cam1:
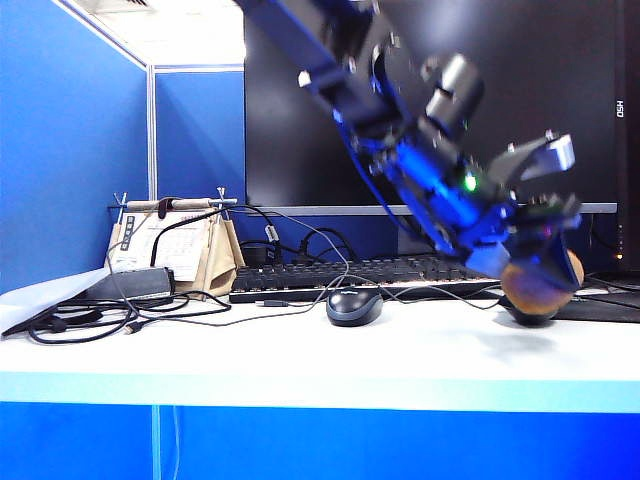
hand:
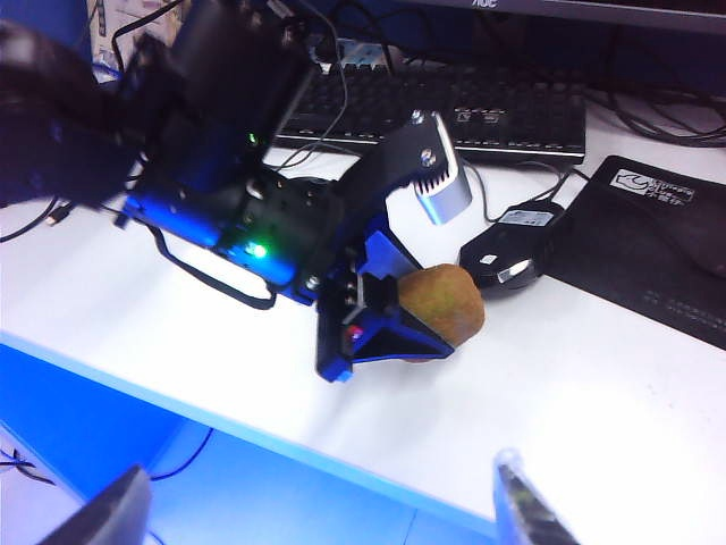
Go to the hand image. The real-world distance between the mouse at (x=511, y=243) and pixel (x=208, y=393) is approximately 26.2 cm.
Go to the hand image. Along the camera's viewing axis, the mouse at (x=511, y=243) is 41.7 cm out.
